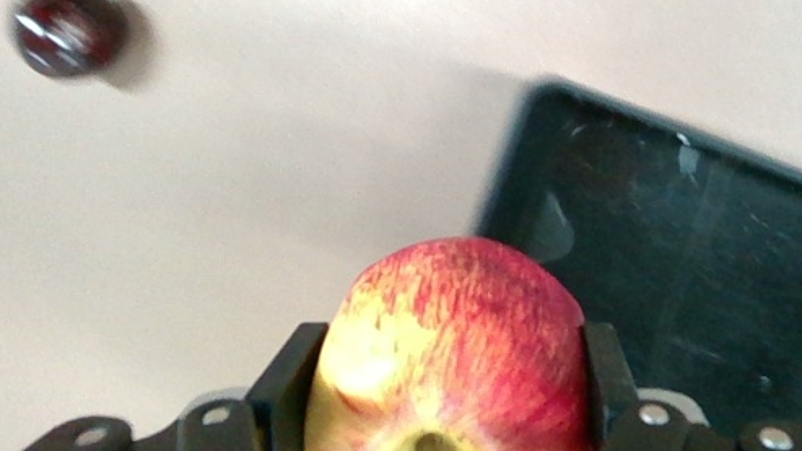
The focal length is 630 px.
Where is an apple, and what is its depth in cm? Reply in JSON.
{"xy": [449, 411], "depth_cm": 12.6}
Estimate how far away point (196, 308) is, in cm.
43.0
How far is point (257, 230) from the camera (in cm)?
41.0
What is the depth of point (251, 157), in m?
0.405
